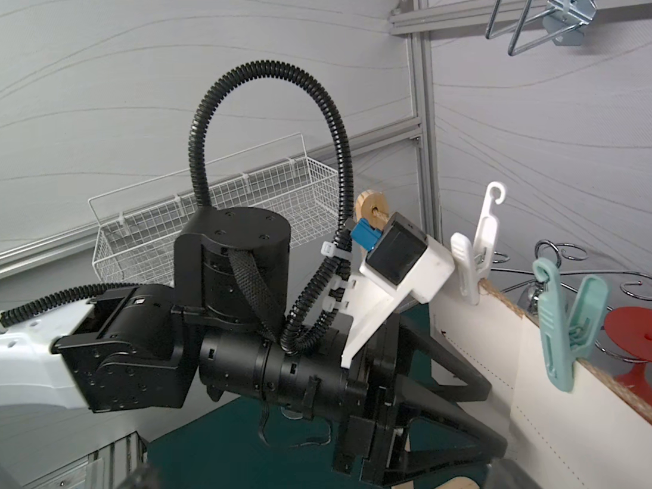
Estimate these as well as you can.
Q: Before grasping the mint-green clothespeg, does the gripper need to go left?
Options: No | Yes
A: No
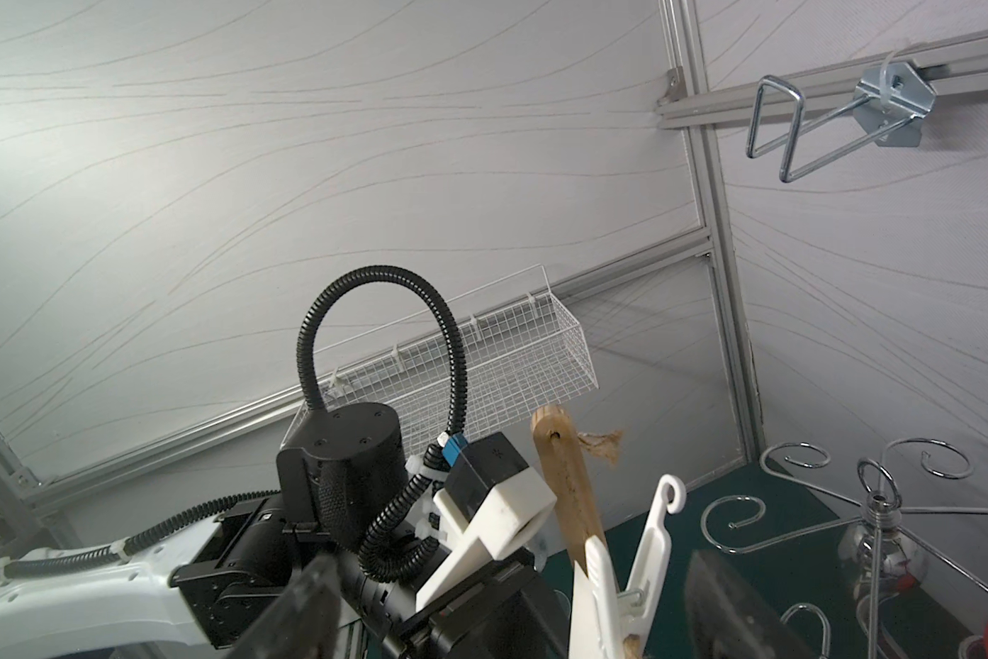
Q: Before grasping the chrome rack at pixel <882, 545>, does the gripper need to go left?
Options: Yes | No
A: No
